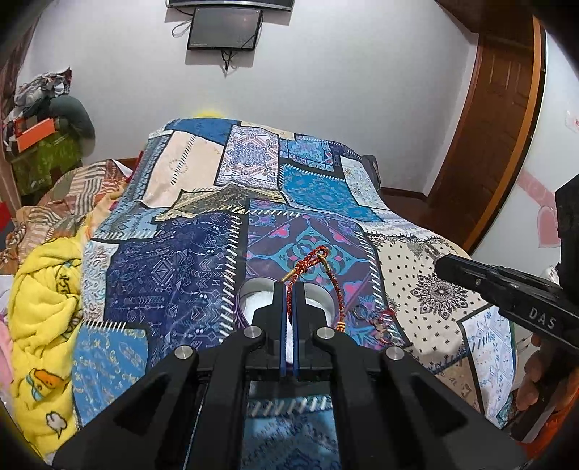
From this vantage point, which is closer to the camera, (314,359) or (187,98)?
(314,359)

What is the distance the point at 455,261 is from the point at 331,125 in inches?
59.28

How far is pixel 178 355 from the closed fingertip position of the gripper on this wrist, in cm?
8.0

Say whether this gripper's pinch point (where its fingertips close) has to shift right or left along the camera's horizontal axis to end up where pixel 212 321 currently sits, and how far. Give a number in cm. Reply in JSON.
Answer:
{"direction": "left", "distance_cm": 7.7}

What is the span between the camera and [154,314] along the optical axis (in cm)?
20.2

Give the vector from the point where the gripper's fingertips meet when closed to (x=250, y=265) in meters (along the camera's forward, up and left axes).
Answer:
(0.136, -0.004, 0.048)

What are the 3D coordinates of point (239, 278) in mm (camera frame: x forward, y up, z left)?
(248, -53, 59)

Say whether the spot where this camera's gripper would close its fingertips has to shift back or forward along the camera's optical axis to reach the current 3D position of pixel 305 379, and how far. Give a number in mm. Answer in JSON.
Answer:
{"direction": "back", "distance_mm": 65}

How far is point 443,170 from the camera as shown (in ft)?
5.647

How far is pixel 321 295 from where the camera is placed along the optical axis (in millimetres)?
225

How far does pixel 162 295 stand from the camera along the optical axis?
0.210 meters

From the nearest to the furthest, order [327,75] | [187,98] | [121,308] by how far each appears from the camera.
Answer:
[121,308] < [187,98] < [327,75]

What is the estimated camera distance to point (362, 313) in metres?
0.258

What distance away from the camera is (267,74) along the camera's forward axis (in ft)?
3.570

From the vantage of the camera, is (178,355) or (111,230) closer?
(178,355)

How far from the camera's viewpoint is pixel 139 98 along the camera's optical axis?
944 mm

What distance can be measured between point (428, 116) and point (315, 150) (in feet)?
4.959

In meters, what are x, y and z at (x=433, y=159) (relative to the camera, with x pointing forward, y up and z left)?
(1.779, 0.726, -1.413)

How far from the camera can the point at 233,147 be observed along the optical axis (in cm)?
62.2

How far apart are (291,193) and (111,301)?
44.6 cm

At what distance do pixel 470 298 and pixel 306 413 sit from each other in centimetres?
28.8

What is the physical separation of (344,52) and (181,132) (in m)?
1.211

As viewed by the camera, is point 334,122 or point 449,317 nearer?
point 449,317

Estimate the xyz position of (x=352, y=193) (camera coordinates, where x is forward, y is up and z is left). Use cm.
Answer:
(64.8, 11.9, -18.6)

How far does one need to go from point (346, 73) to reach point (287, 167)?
42.67 inches

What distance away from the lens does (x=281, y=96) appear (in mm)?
1205

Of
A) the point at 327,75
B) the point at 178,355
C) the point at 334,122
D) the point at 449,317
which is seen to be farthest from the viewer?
the point at 334,122
